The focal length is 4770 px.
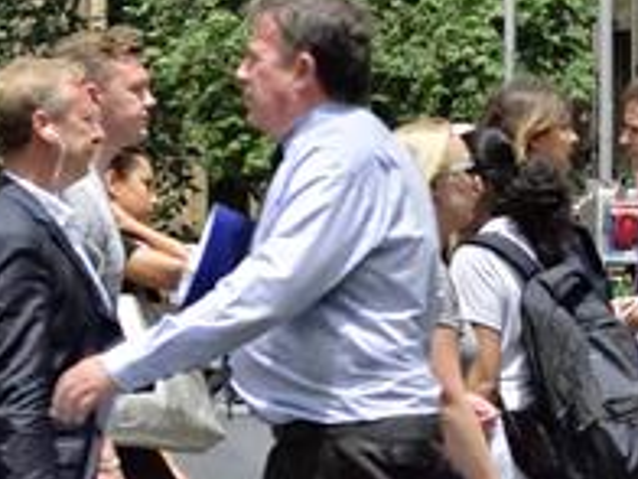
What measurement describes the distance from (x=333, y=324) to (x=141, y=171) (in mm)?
3424

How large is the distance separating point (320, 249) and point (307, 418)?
341 mm

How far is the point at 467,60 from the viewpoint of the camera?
76293 mm

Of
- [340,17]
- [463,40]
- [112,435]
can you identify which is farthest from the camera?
[463,40]

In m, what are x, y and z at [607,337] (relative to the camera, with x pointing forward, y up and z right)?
(11.81, -0.24, 0.71)

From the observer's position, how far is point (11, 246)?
9.69 m

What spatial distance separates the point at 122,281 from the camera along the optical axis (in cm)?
1193

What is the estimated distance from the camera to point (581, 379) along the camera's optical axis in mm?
11581

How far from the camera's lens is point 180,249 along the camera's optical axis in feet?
39.7

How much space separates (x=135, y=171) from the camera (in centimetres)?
1244

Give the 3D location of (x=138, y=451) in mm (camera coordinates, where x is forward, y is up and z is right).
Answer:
(11596, -515, -439)

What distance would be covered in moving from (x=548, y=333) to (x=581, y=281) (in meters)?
0.23

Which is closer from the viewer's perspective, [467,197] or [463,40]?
[467,197]

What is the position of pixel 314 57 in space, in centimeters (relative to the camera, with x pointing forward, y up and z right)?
(918, 35, -1)

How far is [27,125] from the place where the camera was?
10.0 meters

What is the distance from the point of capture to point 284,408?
9.06 m

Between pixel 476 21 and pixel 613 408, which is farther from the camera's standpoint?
pixel 476 21

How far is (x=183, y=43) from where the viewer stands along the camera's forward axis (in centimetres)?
7764

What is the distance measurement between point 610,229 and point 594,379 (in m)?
48.8

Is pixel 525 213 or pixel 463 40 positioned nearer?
pixel 525 213

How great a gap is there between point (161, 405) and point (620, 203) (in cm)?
4817

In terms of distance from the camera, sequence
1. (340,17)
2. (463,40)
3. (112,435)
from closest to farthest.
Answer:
(340,17) → (112,435) → (463,40)

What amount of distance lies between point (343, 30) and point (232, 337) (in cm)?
71
